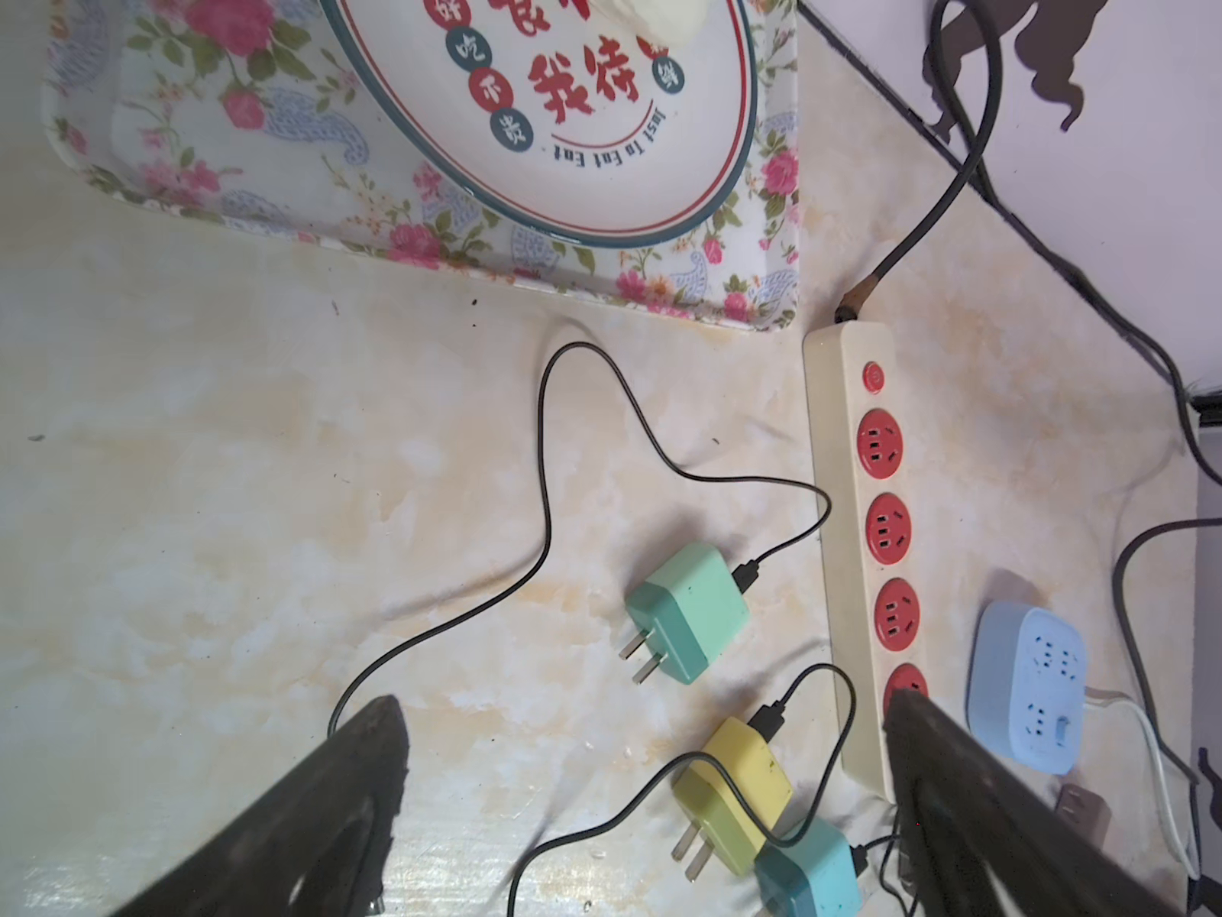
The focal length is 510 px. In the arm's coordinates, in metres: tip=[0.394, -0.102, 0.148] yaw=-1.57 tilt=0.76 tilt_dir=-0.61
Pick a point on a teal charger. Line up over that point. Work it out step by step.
Teal charger: pixel (687, 606)
Going straight down, the gripper lands at: (485, 614)
Offset right in the image ≈ 0.082 m
Offset up in the image ≈ 0.000 m
Image right, in the arm's axes = (cos(yaw), sin(yaw)) = (cos(-1.57), sin(-1.57)) = (0.001, -1.000)
Image up, in the arm's axes = (-sin(yaw), cos(yaw)) = (1.000, 0.001)
Move = offset right × image right + offset up × image up = 0.082 × (0.001, -1.000) + 0.000 × (1.000, 0.001) = (0.000, -0.082) m
Goal = tip + move = (0.394, -0.102) + (0.000, -0.082) = (0.394, -0.184) m
Distance to move = √(0.000² + (-0.082)²) = 0.082 m
Lined up before the move (within 0.02 m)? 0.082 ≥ 0.02, so no
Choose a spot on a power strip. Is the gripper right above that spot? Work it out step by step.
Power strip: pixel (855, 393)
Going straight down, the gripper lands at: (485, 614)
Offset right in the image ≈ 0.192 m
Offset up in the image ≈ 0.100 m
Image right, in the arm's axes = (cos(yaw), sin(yaw)) = (cos(-1.57), sin(-1.57)) = (0.001, -1.000)
Image up, in the arm's axes = (-sin(yaw), cos(yaw)) = (1.000, 0.001)
Move = offset right × image right + offset up × image up = 0.192 × (0.001, -1.000) + 0.100 × (1.000, 0.001) = (0.100, -0.192) m
Goal = tip + move = (0.394, -0.102) + (0.100, -0.192) = (0.494, -0.294) m
Distance to move = √(0.100² + (-0.192)²) = 0.216 m
Lined up (within 0.02 m)? 0.216 ≥ 0.02, so no
